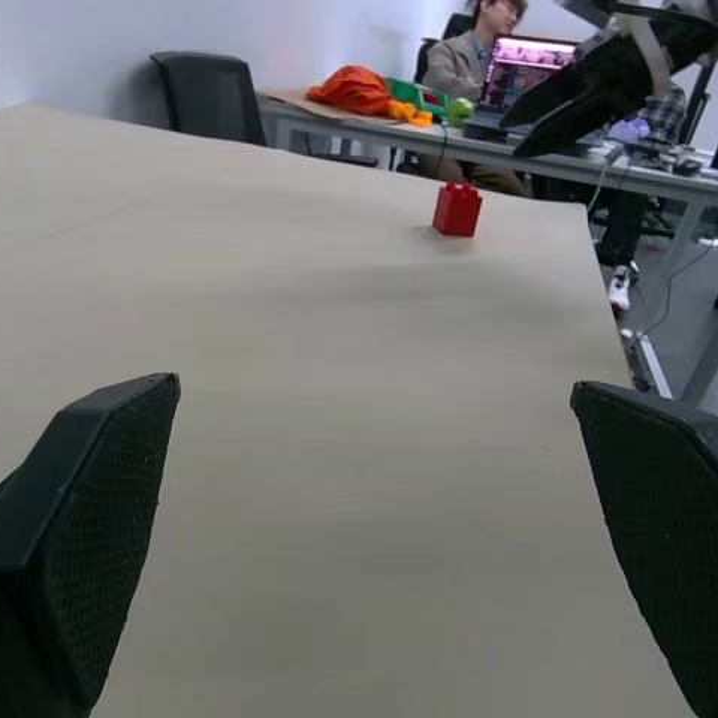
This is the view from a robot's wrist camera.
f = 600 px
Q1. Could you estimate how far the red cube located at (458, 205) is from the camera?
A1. 54.5 centimeters

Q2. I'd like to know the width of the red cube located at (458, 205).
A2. 3.9 centimeters

